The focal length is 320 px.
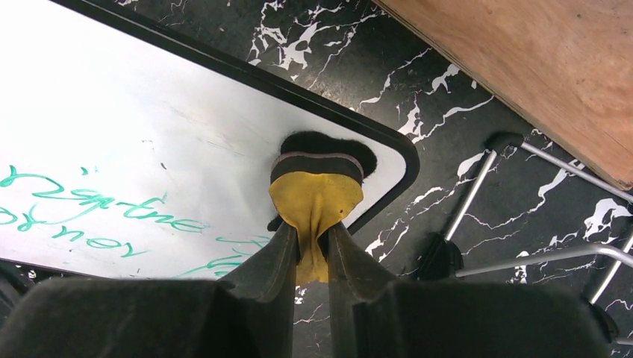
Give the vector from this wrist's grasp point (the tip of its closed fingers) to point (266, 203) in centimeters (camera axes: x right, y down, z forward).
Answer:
(-1.7, -0.7, 0.8)

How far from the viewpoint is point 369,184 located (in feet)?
0.47

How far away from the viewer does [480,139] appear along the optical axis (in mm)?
255

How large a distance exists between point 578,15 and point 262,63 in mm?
229

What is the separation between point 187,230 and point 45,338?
148 millimetres

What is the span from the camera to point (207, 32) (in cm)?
22.9

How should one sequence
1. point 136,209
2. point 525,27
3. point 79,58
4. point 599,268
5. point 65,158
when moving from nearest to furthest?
point 79,58, point 65,158, point 136,209, point 525,27, point 599,268

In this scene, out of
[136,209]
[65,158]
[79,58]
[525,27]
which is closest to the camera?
[79,58]

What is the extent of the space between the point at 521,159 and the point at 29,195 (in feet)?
1.06

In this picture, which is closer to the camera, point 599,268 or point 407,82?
point 407,82

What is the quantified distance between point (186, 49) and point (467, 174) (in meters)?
0.23

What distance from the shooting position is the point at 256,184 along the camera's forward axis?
148 millimetres

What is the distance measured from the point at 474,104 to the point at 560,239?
0.471ft

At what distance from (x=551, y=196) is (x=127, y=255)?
0.32 m

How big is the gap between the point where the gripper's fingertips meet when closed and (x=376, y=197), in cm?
3.7

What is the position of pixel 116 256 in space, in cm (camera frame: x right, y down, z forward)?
(-11.7, 4.3, 18.7)

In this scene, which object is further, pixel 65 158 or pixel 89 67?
pixel 65 158

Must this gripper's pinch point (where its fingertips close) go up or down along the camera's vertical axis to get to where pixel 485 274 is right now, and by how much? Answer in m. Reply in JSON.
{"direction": "down", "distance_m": 0.062}

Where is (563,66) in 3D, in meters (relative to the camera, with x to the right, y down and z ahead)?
(0.181, -0.085, 0.235)

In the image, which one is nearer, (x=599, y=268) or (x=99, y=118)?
(x=99, y=118)

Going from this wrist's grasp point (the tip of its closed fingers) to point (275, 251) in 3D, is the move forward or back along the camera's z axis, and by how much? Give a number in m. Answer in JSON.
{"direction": "back", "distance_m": 0.050}

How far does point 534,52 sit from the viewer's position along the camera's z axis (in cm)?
23.2

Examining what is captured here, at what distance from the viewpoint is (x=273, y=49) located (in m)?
0.23

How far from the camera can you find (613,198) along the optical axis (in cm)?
27.1

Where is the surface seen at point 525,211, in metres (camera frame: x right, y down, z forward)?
(0.174, 0.024, 0.269)

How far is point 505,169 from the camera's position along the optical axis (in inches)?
10.25

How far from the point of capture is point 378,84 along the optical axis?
243mm
